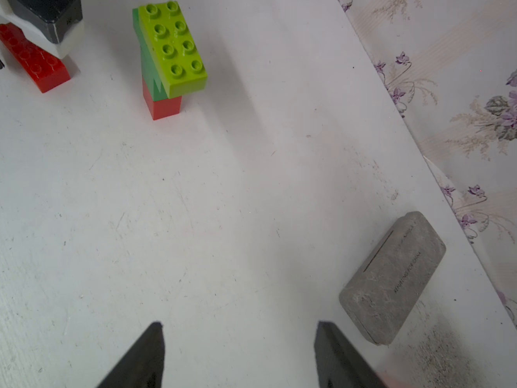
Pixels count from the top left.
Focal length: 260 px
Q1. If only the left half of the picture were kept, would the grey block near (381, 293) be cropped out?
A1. yes

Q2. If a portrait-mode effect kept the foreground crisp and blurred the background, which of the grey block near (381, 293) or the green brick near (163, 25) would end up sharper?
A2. the green brick

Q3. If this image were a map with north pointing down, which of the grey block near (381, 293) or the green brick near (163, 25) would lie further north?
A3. the grey block

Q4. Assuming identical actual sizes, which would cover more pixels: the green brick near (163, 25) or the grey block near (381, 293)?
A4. the green brick

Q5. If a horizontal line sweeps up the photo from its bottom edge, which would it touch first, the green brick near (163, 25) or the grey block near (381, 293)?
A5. the grey block

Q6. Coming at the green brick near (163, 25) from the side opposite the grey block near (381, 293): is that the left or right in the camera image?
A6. left

